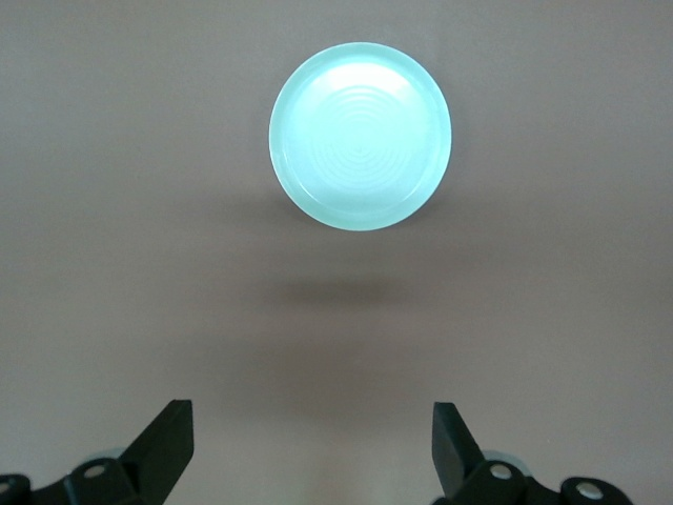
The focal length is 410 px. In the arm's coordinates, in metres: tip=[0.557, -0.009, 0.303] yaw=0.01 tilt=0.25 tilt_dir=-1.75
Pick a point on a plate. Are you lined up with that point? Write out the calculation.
Plate: pixel (361, 123)
Where the gripper would land: (342, 224)
Gap right in the image: about 0.021 m
Gap up in the image: about 0.104 m
Image right, in the arm's axes = (cos(yaw), sin(yaw)) = (cos(0.01), sin(0.01)) = (1.000, 0.010)
Image up, in the arm's axes = (-sin(yaw), cos(yaw)) = (-0.010, 1.000)
Move = gap right * image right + gap up * image up = 0.021 * (1.000, 0.010) + 0.104 * (-0.010, 1.000) = (0.020, 0.104) m
Goal = tip + move = (0.557, -0.009) + (0.020, 0.104) = (0.577, 0.095) m
Length of the move = sqrt(0.020^2 + 0.104^2) = 0.106 m
Lined up (within 0.02 m)? 0.106 >= 0.02, so no
